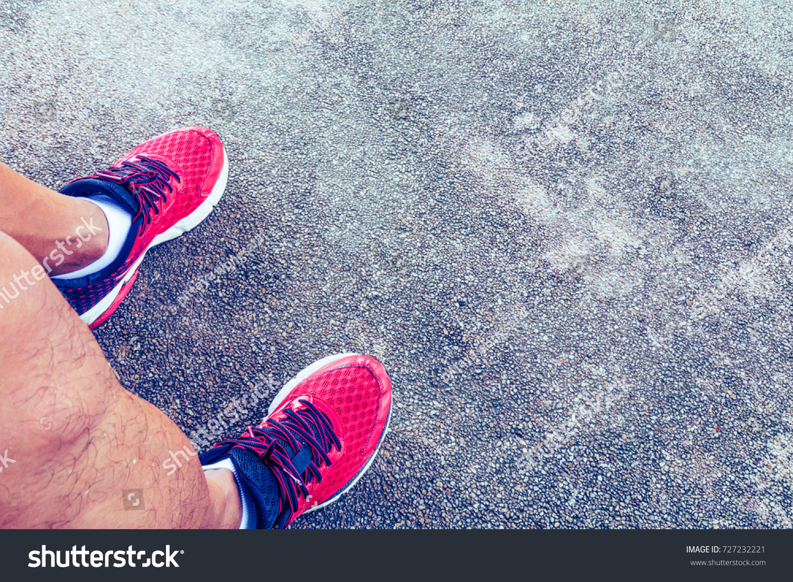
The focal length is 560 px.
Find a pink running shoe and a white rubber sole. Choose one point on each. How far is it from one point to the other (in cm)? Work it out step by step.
Pink running shoe: at (154, 208), depth ≈ 60.3 cm
White rubber sole: at (164, 238), depth ≈ 64.0 cm
Offset across the image ≈ 2.9 cm
Depth offset = 64.0 − 60.3 = 3.7 cm
Distance = √(offset across the image² + depth offset²) = √(2.9² + 3.7²) = 4.7 cm
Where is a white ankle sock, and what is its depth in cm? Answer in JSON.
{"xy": [113, 236], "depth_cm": 56.4}
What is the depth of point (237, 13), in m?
0.775
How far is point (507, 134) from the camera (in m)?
0.728
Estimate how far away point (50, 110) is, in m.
0.698
